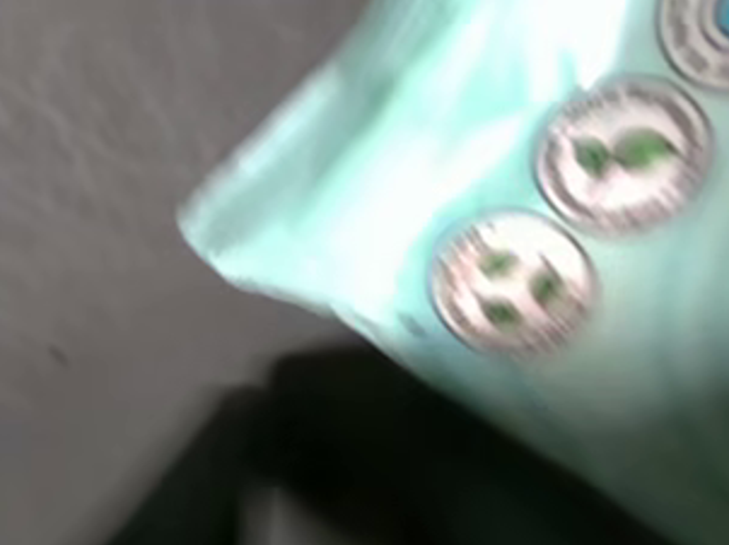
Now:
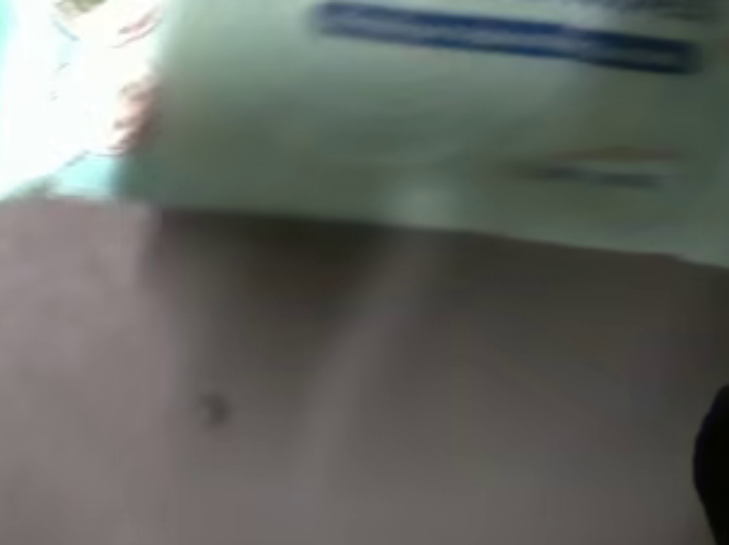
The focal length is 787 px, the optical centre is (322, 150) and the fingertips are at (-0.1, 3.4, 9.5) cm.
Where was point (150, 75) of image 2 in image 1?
[588, 285]
